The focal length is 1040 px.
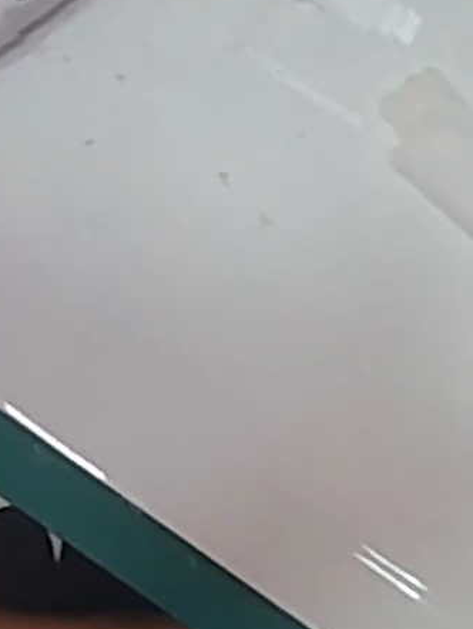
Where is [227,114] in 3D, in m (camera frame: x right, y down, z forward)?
(-0.003, -0.079, 0.411)

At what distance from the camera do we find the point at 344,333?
1.289 feet

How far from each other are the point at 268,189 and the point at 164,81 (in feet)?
0.198

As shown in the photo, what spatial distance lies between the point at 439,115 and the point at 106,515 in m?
0.198

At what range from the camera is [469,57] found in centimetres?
41.0

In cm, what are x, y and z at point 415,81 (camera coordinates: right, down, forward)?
(7.0, -9.1, 40.5)

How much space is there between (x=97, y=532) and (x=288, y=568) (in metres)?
0.072

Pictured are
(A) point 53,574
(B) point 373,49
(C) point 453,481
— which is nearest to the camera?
(C) point 453,481

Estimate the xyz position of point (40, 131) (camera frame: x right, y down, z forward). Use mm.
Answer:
(-77, -72, 416)

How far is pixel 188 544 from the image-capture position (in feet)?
1.243

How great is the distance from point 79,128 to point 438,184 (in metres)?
0.142

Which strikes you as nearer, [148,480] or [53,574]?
[148,480]

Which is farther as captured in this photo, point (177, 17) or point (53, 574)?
point (53, 574)

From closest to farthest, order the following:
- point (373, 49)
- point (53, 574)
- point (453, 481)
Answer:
point (453, 481) → point (373, 49) → point (53, 574)

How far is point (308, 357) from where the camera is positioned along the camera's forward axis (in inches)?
15.45

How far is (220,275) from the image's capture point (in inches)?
15.90

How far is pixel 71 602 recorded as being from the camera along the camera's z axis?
1.601ft

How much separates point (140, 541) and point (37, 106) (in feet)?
0.576

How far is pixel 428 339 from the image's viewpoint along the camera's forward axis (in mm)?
387

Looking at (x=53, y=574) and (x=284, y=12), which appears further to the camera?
(x=53, y=574)

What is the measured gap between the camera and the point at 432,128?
15.66 inches

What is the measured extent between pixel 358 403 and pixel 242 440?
0.149 feet

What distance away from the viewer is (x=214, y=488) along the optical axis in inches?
15.09
